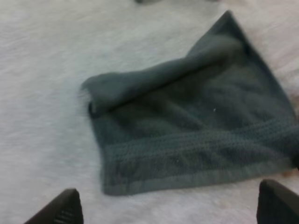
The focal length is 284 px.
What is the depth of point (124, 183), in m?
0.322
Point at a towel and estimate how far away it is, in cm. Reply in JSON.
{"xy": [191, 136], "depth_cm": 35.8}
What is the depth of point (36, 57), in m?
0.369
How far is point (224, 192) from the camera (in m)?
0.339
